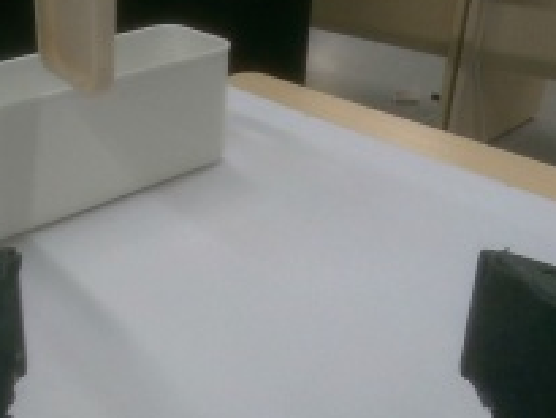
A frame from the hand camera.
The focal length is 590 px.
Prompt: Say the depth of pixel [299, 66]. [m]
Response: approximately 1.611 m

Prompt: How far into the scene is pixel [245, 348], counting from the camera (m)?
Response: approximately 0.304 m

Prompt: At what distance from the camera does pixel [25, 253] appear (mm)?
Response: approximately 370 mm

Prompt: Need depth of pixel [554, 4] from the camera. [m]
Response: approximately 1.643 m

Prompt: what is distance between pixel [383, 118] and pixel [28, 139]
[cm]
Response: approximately 37.8 cm

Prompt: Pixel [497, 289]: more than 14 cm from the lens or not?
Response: no

